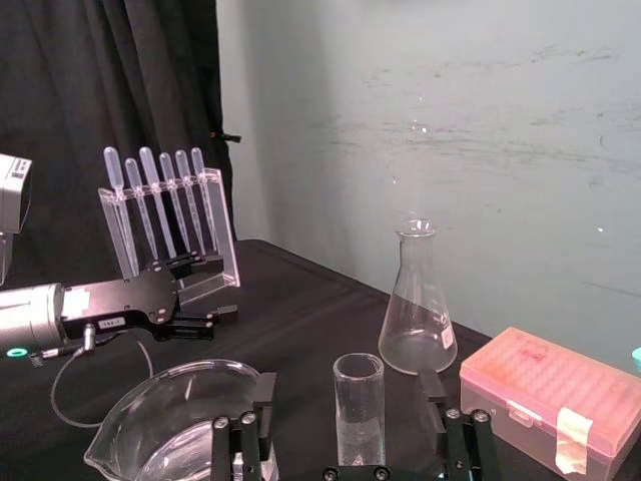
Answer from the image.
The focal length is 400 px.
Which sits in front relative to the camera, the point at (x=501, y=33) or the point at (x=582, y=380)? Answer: The point at (x=582, y=380)
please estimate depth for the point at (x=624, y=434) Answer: 270 mm
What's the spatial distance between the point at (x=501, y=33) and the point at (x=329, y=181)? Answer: 555 mm
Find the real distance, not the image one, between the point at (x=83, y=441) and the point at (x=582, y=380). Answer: 450 mm
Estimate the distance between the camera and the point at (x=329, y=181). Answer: 1074 mm
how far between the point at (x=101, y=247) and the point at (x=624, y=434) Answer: 1265 mm
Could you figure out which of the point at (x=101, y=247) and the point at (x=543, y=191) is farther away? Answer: The point at (x=101, y=247)
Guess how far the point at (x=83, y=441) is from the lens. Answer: 375 mm
